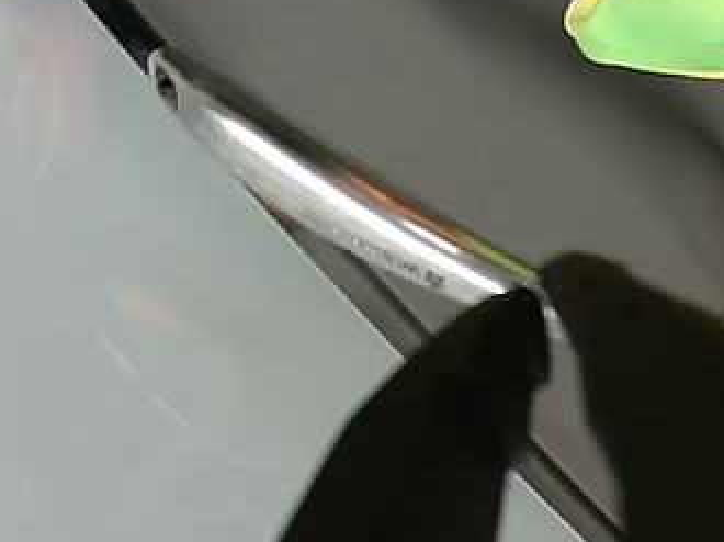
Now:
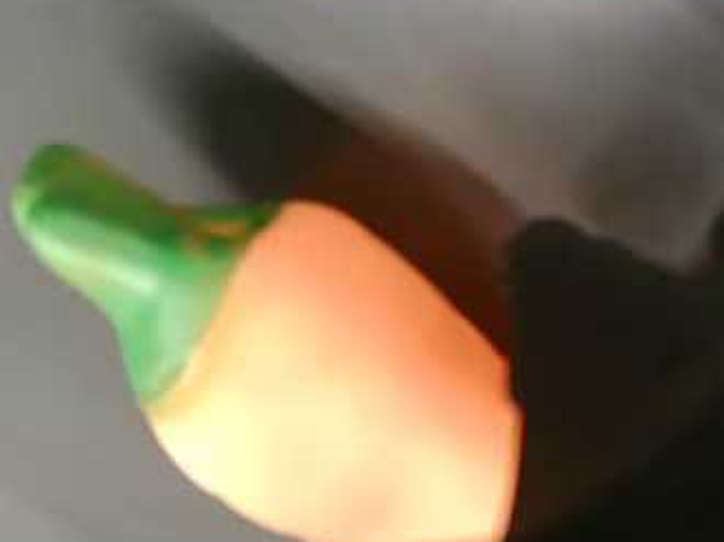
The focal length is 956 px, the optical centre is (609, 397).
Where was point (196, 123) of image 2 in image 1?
out of view
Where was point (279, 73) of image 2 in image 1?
out of view
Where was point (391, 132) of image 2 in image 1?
out of view
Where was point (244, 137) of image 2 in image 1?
out of view
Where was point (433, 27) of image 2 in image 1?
out of view
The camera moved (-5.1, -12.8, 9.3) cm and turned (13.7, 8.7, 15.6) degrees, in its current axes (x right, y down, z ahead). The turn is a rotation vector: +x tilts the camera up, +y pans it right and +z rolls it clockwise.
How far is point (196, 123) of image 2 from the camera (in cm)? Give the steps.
In image 1: out of view, so can't triangulate
Estimated depth: about 13.4 cm
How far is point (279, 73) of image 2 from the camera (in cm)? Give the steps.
In image 1: out of view, so can't triangulate
Estimated depth: about 12.5 cm
